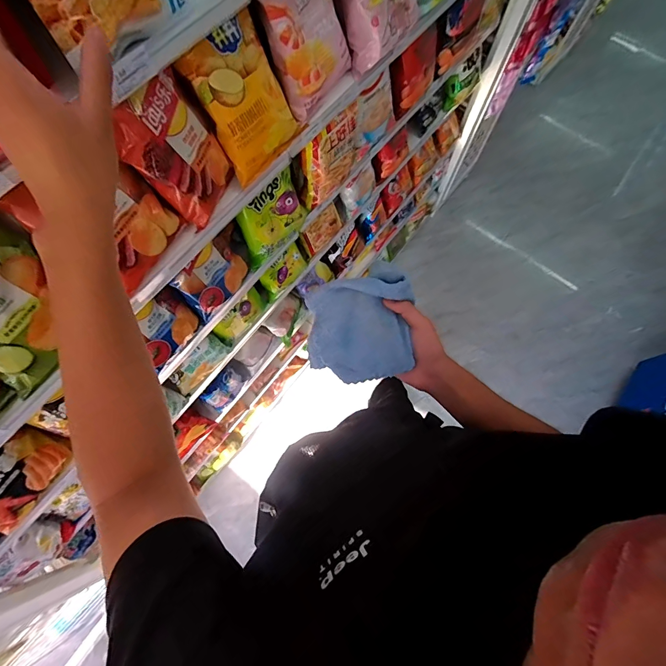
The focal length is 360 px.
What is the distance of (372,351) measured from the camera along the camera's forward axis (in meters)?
0.49

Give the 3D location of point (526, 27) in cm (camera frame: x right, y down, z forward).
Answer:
(57.1, -90.0, 106.7)

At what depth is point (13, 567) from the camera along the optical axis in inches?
27.08

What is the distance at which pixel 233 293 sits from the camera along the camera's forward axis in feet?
2.42

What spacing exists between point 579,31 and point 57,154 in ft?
9.35

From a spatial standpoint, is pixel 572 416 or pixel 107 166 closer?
pixel 107 166

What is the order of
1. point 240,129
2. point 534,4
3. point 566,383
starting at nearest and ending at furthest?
point 240,129, point 534,4, point 566,383

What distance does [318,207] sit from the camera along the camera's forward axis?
83.3 cm

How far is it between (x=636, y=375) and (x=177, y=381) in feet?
5.84

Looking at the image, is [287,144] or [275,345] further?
[275,345]

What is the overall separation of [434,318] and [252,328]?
1.25 m

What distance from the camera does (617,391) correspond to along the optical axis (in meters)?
1.58

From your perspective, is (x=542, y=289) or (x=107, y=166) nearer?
(x=107, y=166)

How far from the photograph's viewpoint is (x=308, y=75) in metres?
0.56

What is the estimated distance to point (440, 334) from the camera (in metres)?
1.97

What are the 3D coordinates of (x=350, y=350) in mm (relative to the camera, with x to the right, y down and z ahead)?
(24, 24, 502)

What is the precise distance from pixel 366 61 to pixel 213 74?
304mm

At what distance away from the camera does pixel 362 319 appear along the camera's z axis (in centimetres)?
48.2

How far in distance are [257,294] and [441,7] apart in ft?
2.36

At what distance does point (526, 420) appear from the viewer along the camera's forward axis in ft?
1.56

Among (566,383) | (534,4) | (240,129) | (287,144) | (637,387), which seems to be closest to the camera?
(240,129)

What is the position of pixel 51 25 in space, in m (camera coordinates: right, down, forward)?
(-0.225, -0.246, 0.290)

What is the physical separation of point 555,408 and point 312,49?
5.920ft
